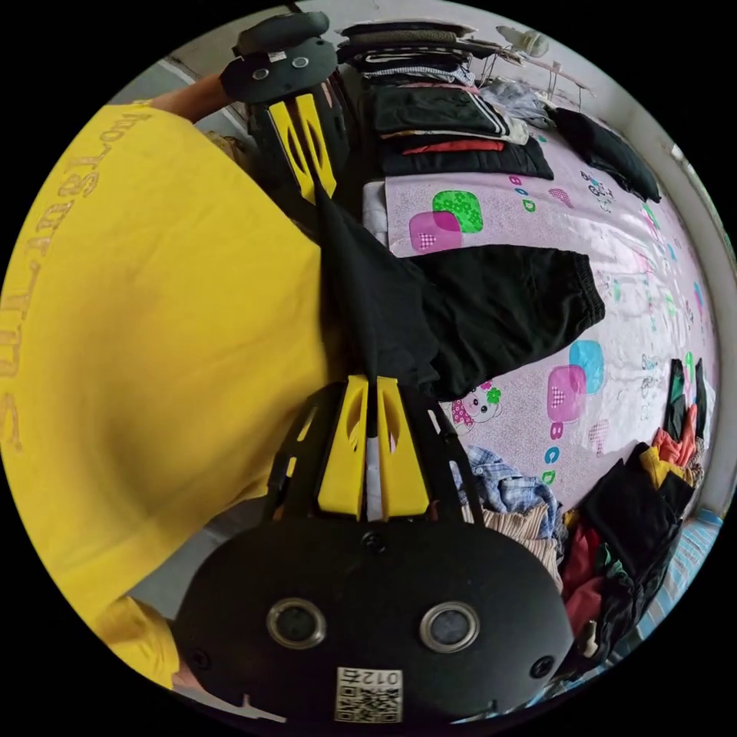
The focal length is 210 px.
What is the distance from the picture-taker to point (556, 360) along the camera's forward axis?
0.387m

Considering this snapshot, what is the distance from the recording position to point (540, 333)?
1.218ft

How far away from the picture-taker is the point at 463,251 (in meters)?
0.411

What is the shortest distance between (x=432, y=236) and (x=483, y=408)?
0.409 m

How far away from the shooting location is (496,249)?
403 mm

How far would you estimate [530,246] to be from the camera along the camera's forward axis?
38.8cm

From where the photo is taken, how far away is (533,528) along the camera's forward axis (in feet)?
1.031

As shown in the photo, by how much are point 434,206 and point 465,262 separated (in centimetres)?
18.8

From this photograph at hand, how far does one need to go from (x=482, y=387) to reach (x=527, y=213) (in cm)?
48.8

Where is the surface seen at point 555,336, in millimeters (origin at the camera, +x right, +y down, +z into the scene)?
(401, -82, 356)

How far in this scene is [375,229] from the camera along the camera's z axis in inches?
18.16

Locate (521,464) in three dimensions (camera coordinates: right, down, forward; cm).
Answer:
(35.7, 21.3, 40.5)

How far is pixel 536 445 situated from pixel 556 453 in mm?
74

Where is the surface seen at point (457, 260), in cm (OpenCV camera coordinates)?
(19.0, -24.6, 40.3)

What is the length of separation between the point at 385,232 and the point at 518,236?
0.342 meters

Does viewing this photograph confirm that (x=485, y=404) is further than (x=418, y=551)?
Yes

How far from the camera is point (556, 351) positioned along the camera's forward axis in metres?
0.371

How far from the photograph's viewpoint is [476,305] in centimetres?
40.0

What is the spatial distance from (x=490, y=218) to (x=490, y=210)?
0.084ft
